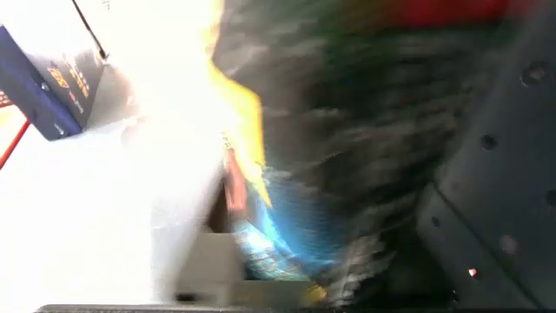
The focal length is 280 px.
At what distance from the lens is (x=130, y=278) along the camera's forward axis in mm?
169

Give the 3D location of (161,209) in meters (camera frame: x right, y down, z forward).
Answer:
(-0.084, 0.039, 0.204)

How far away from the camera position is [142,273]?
0.17 meters

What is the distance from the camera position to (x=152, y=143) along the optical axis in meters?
0.26

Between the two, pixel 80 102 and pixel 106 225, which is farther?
pixel 80 102

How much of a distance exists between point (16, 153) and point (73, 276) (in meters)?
0.16

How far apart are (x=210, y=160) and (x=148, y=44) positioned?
0.27 m

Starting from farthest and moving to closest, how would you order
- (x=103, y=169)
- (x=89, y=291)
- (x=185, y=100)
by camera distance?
(x=185, y=100) → (x=103, y=169) → (x=89, y=291)

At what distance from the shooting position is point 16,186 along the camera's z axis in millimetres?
228

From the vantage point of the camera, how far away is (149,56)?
380 millimetres

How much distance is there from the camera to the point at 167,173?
22.8cm

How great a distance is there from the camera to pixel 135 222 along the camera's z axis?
198 millimetres

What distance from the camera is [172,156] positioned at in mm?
242

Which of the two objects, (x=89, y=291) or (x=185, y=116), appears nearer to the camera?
(x=89, y=291)

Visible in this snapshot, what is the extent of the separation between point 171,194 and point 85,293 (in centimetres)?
7.8

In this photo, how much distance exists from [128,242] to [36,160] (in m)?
0.14

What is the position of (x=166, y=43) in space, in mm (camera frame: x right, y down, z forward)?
(-158, -157, 403)

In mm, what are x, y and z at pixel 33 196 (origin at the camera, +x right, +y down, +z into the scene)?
(-190, 33, 219)

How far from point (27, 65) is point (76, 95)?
0.06 meters

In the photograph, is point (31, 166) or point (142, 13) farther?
point (142, 13)

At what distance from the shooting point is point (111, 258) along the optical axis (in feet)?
0.59

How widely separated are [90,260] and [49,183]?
0.09 metres

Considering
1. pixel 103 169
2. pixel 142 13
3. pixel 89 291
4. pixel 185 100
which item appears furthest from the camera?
pixel 142 13
